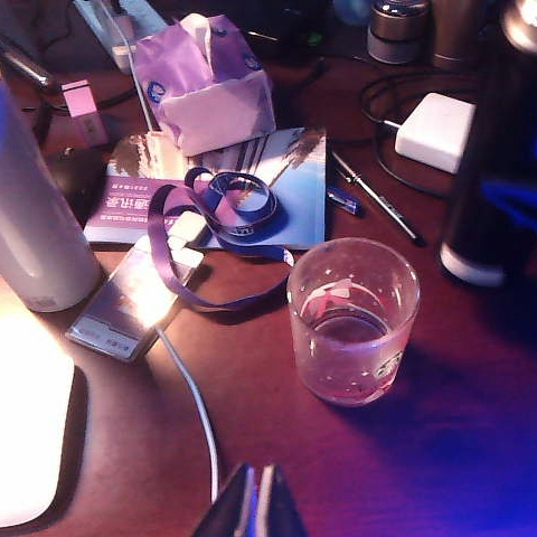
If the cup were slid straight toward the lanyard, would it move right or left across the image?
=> left
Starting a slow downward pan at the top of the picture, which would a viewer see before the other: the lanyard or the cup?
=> the lanyard
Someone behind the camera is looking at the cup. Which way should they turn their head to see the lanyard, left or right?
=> left
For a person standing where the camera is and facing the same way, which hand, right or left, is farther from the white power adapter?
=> left
